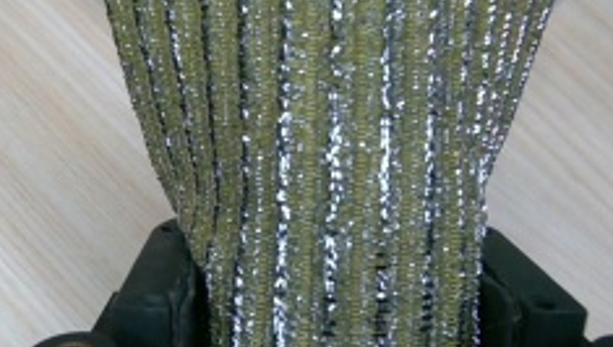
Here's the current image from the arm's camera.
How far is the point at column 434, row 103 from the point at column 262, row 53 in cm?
2.2

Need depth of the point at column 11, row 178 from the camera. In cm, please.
18.1

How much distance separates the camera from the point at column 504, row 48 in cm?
7.4

